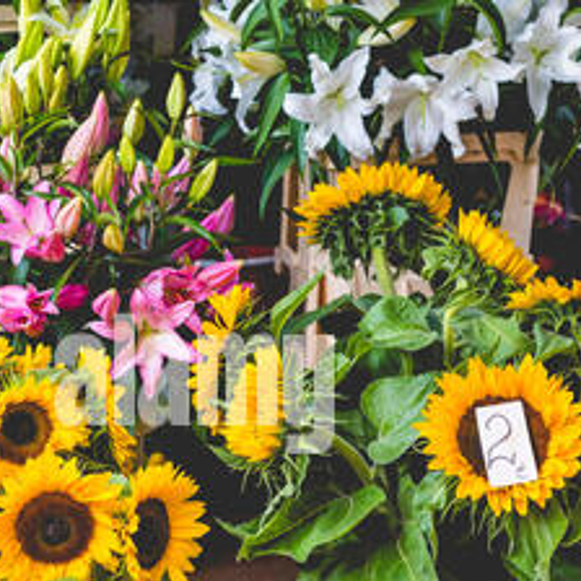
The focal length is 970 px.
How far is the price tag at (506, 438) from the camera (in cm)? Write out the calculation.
Endpoints: (499, 402), (515, 486)
Actual size: about 6.3 cm
Apparent size = sqrt((515 - 499)^2 + (486 - 402)^2) = 86 px
Distance = focal length * actual size / apparent size = 970 * 6.3 / 86 = 71.1 cm
